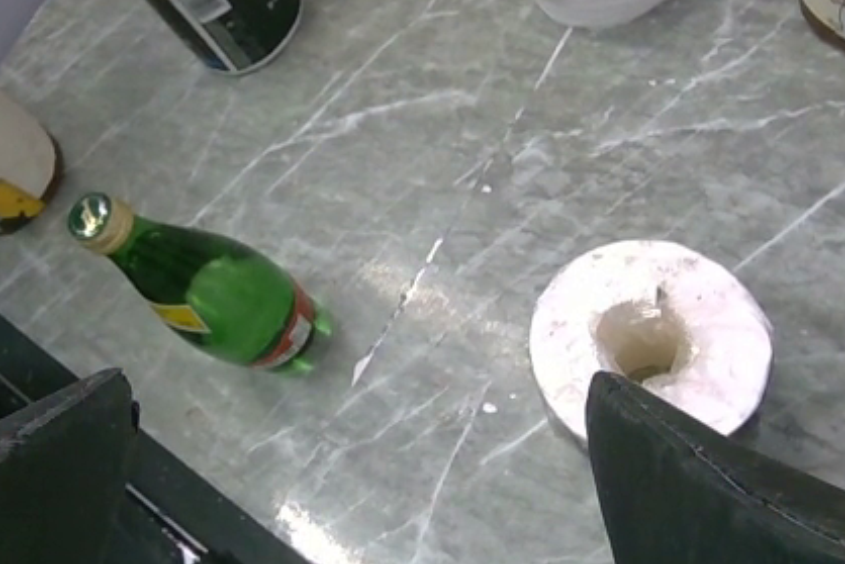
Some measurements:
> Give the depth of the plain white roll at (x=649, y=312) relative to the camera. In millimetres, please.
342 millimetres
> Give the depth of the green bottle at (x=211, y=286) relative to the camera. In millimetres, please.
429 millimetres
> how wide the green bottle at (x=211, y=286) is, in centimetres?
5.6 centimetres
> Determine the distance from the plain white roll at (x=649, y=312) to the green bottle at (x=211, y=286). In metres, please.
0.226 metres
